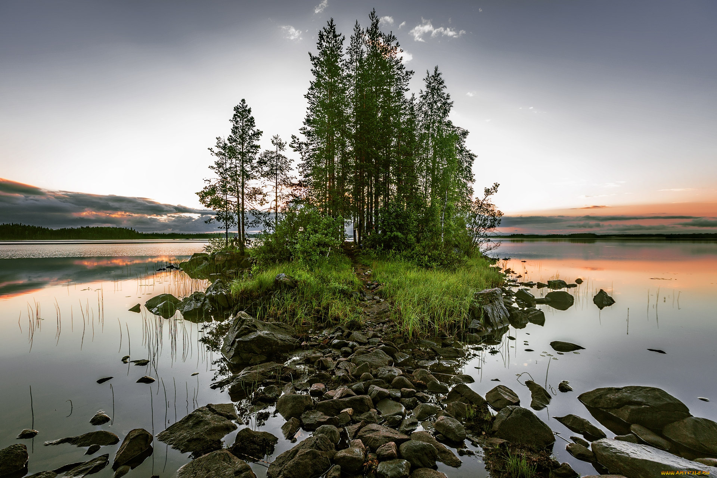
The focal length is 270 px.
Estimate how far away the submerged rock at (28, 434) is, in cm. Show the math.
Edges: (18, 433), (38, 433)
Actual size ≈ 27.6 cm
Size in the image = 38 - 18 = 20 px
Depth = focal length * actual size / size in the image = 270 * 27.6 / 20 = 372.6 cm
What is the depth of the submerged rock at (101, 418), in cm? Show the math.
Edges: (91, 423), (104, 412)
Actual size ≈ 29.1 cm
Size in the image = sqrt((104 - 91)^2 + (423 - 412)^2) = 17 px
Depth = focal length * actual size / size in the image = 270 * 29.1 / 17 = 462.2 cm
